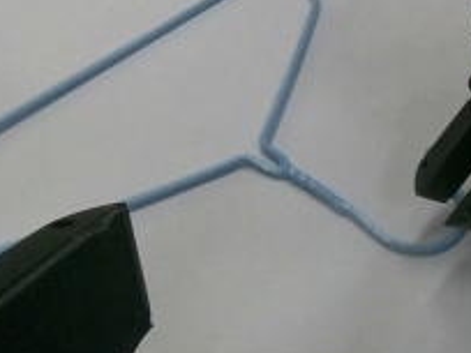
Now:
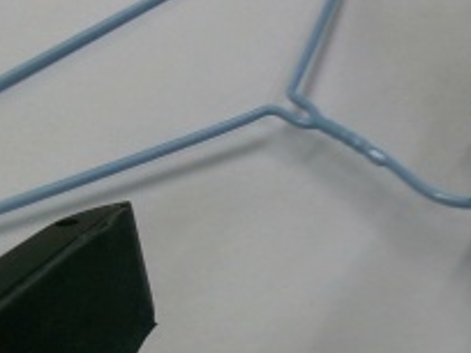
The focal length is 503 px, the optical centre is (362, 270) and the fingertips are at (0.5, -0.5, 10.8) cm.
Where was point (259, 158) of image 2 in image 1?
[235, 207]
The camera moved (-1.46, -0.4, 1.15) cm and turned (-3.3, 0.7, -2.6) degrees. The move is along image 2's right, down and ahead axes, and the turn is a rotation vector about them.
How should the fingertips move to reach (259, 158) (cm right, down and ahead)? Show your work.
In image 1: (235, 207)
Lens distortion: small
Without the rotation = (235, 207) rotated by (3.3, -0.7, 2.6) degrees = (231, 171)
Parallax in x = 231 − 259 = -28 px
Pixels from centre = 231 − 362 = -131 px
Depth = (focal length × move right − pixels from centre × move ahead) / parallax = (503 × (-1.46) − (-131) × 1.15) / (-28) = (-734.38 − (-150.65)) / (-28) = -583.73 / (-28) = 20.8 cm
Right of the camera = (x − centre x) × depth / focal length = (259 − 362) × 20.8 / 503 = -4.3 cm
Down from the camera = (y − centre y) × depth / focal length = (158 − 270) × 20.8 / 503 = -4.6 cm
From the fingertips = (right, down, depth) − fingertips = (-4.3, -4.6, 20.8) − (0.5, -0.5, 10.8) = (-4.8, -4.1, 10.0) cm
If I closed now, would that point be between the fingertips? no
